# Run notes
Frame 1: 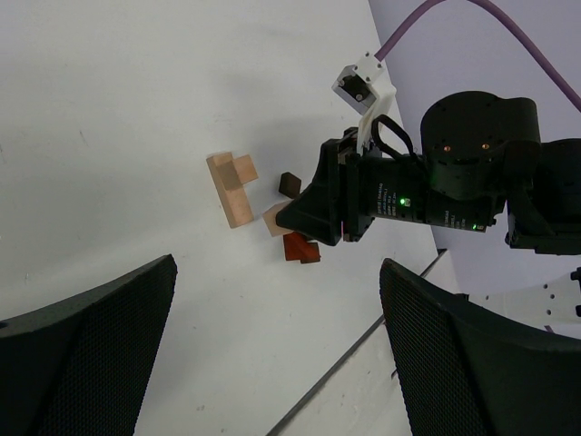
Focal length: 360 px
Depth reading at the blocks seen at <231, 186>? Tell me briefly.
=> Around 418 mm.
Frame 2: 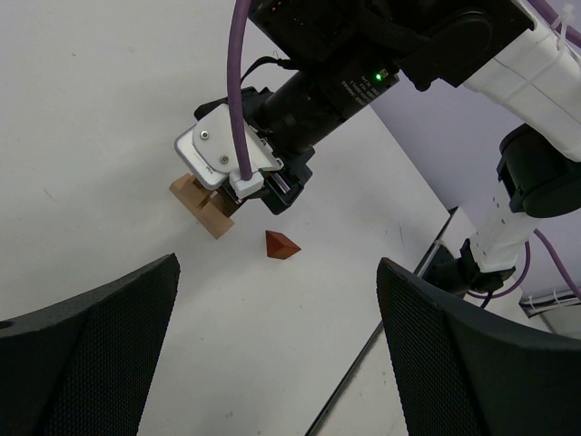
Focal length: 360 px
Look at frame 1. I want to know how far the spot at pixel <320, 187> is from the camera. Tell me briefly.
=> Estimated at 337 mm.
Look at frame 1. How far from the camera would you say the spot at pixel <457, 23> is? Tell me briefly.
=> Roughly 763 mm from the viewpoint.
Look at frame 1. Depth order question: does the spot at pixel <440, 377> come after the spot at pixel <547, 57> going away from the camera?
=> nope
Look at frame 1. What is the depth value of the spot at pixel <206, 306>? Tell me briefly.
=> 398 mm, roughly.
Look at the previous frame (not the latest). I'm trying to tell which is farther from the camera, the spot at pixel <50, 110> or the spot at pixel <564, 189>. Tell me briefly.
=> The spot at pixel <50, 110> is farther.
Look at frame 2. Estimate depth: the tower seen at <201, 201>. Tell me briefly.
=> 434 mm from the camera.
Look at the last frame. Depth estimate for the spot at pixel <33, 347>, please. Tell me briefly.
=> Estimated at 66 mm.
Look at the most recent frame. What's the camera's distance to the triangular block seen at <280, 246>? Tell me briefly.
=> Maybe 480 mm.
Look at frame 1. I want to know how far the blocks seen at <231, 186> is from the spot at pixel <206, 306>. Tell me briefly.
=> Looks like 140 mm.
